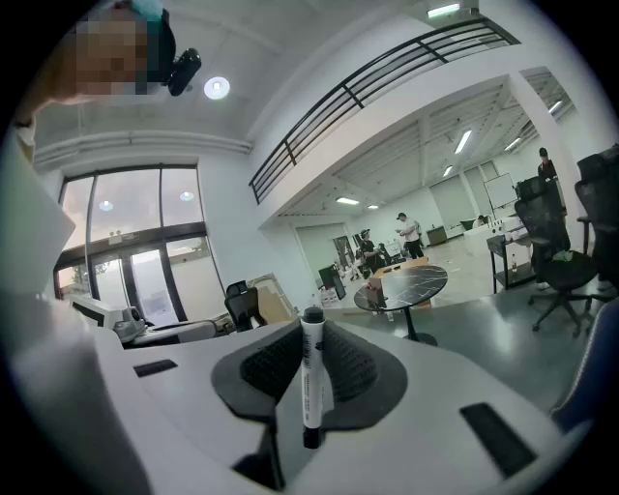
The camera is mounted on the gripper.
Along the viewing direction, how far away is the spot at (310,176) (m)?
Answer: 2.471
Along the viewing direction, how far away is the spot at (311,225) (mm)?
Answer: 5633
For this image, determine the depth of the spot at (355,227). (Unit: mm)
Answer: 7772
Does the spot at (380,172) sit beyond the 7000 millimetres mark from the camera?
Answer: nope
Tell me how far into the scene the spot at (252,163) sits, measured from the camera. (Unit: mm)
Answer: 4063
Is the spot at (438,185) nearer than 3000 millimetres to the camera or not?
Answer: nope
